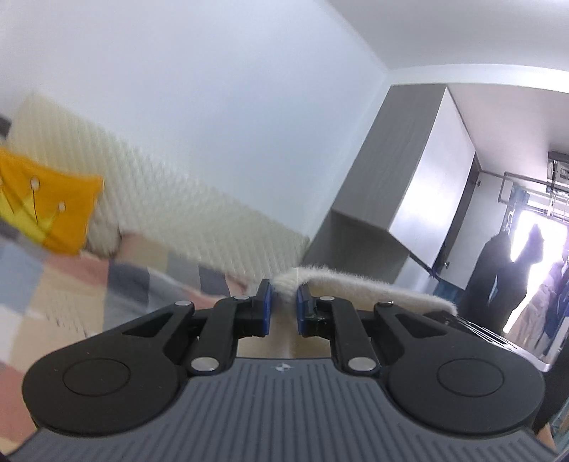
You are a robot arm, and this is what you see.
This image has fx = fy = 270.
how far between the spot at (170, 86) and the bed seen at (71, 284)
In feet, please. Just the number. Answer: 3.3
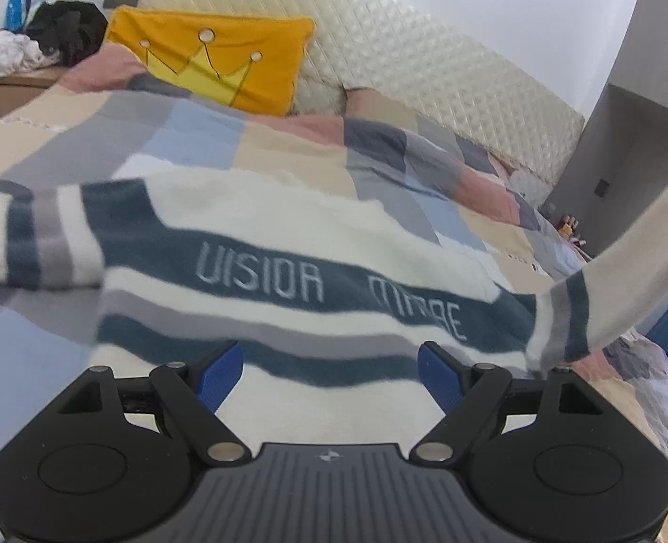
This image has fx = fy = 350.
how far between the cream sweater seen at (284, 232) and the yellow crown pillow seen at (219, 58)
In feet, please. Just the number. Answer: 2.4
